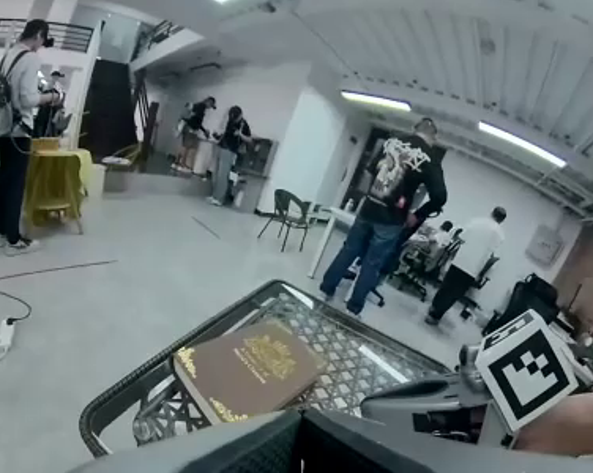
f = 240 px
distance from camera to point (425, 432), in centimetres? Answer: About 14.5 cm from the camera.
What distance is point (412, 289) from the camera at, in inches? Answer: Looks like 128.8 in.
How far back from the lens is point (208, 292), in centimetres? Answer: Depth: 162.8 cm.
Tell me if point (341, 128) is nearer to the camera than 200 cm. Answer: No.
